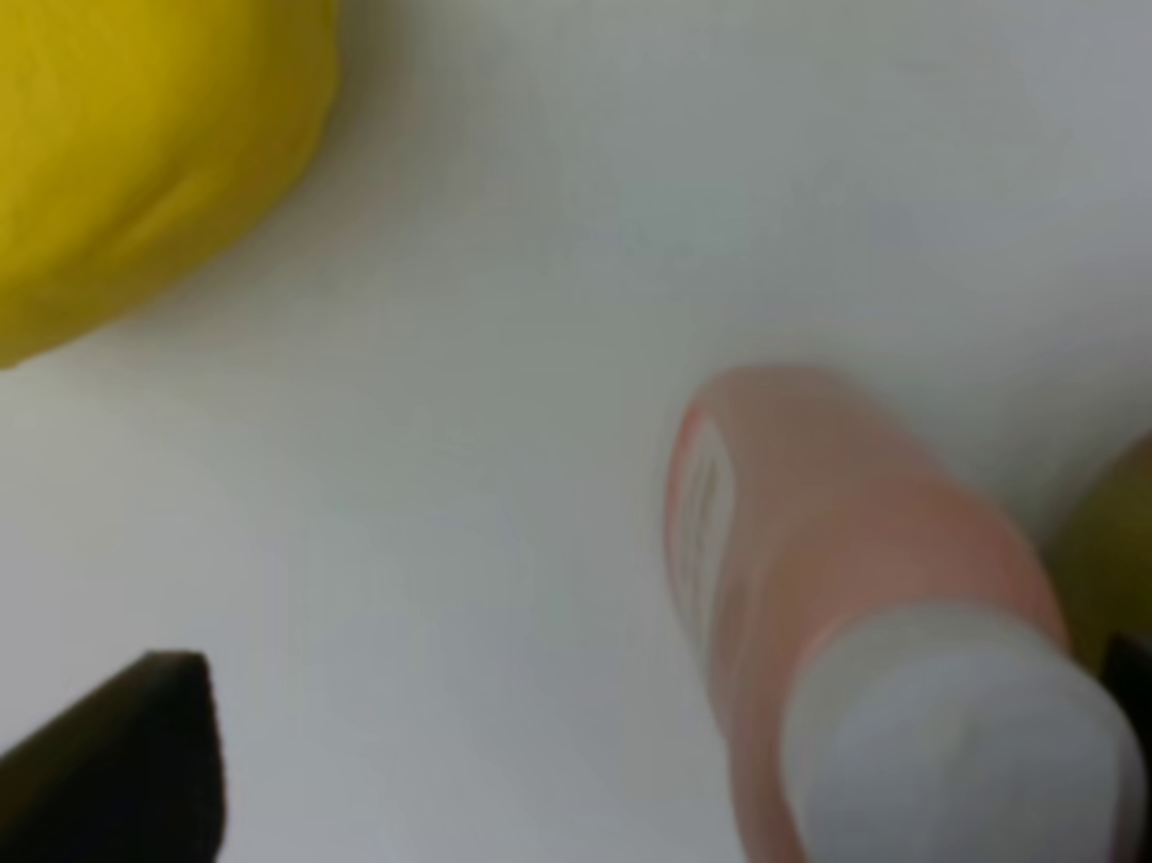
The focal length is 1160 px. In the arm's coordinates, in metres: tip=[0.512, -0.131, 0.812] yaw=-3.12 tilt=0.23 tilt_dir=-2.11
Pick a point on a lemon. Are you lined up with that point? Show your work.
Lemon: pixel (136, 107)
Going straight down, the gripper lands at: (586, 486)
Offset right in the image ≈ -0.055 m
Offset up in the image ≈ 0.060 m
Image right, in the arm's axes = (cos(yaw), sin(yaw)) = (cos(-3.12), sin(-3.12)) = (-1.000, -0.022)
Image up, in the arm's axes = (-sin(yaw), cos(yaw)) = (0.022, -1.000)
Move = offset right × image right + offset up × image up = -0.055 × (-1.000, -0.022) + 0.060 × (0.022, -1.000) = (0.056, -0.059) m
Target = tip + move = (0.512, -0.131) + (0.056, -0.059) = (0.568, -0.190) m
Length of the move = √(0.056² + (-0.059)²) = 0.081 m
Lined up (within 0.02 m)? 0.081 ≥ 0.02, so no
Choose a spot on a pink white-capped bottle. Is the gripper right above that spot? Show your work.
Pink white-capped bottle: pixel (854, 611)
Going straight down, the gripper lands at: (586, 486)
Offset right in the image ≈ 0.016 m
Offset up in the image ≈ 0.013 m, after correcting for the viewing angle (in raw pixels, the point is below the landing spot)
Image right, in the arm's axes = (cos(yaw), sin(yaw)) = (cos(-3.12), sin(-3.12)) = (-1.000, -0.022)
Image up, in the arm's axes = (-sin(yaw), cos(yaw)) = (0.022, -1.000)
Move = offset right × image right + offset up × image up = 0.016 × (-1.000, -0.022) + 0.013 × (0.022, -1.000) = (-0.016, -0.013) m
Target = tip + move = (0.512, -0.131) + (-0.016, -0.013) = (0.496, -0.144) m
Length of the move = √((-0.016)² + (-0.013)²) = 0.021 m
Lined up (within 0.02 m)? 0.021 ≥ 0.02, so no
